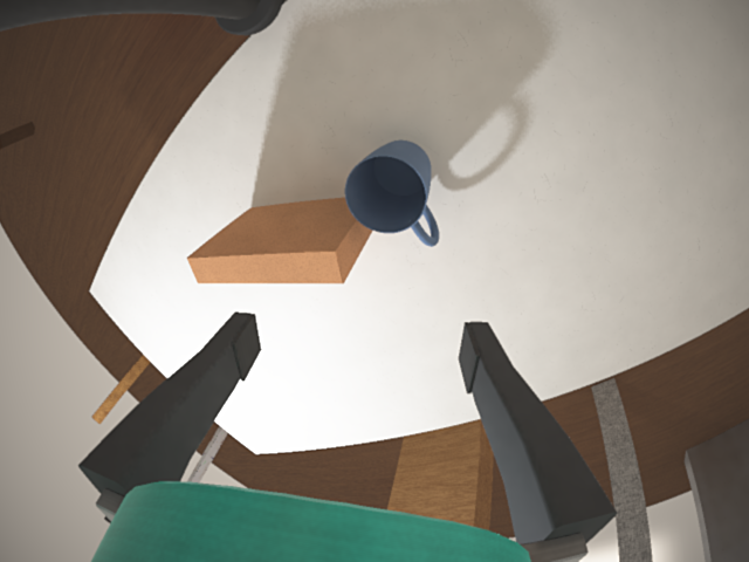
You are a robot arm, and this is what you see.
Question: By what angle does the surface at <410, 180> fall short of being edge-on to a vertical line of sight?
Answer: about 90°

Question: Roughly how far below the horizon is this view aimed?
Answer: about 54°

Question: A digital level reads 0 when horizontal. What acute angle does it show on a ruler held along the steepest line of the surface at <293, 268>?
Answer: about 0°

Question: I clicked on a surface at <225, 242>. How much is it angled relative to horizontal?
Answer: about 90°

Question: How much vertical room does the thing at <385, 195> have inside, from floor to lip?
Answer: about 9.7 cm

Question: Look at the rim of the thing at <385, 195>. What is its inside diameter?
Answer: about 7.4 cm

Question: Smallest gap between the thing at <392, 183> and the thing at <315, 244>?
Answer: about 1.1 cm

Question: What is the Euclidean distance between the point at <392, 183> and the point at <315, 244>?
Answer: about 13.9 cm

